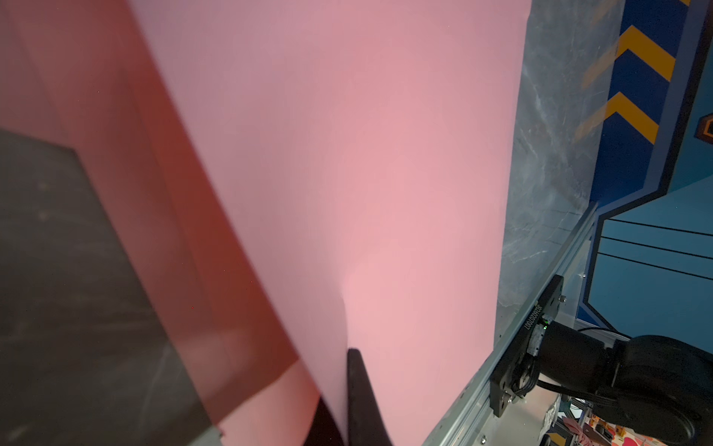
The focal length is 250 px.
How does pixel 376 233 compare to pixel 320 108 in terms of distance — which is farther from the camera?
pixel 376 233

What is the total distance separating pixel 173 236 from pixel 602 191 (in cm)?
64.3

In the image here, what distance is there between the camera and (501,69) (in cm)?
14.9

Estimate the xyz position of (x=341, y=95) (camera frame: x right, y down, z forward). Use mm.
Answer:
(-5, -37, 77)

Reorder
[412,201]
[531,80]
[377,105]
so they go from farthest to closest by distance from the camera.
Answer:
[531,80]
[412,201]
[377,105]

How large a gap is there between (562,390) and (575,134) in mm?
273

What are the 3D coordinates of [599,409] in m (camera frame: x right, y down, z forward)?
(0.246, 0.175, 0.265)

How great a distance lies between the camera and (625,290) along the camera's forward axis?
20.35 inches

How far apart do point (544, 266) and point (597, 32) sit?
0.243 m

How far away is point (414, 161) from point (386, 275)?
4.8 cm

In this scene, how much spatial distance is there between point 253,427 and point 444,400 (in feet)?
0.513

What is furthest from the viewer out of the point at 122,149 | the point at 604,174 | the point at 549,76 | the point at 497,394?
the point at 604,174

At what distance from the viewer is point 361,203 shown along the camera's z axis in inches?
3.66

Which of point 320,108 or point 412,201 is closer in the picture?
point 320,108

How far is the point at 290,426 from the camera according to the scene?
4.09 inches

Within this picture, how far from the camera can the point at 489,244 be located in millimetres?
195

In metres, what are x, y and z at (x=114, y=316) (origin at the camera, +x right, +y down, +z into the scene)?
(-0.060, 0.021, 0.060)

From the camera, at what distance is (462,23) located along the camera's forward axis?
0.110m

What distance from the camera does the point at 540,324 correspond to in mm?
323

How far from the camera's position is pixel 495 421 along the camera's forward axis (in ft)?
1.041

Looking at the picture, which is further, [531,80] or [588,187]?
[588,187]

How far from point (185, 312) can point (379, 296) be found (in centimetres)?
7.3

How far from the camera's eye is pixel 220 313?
7.7cm
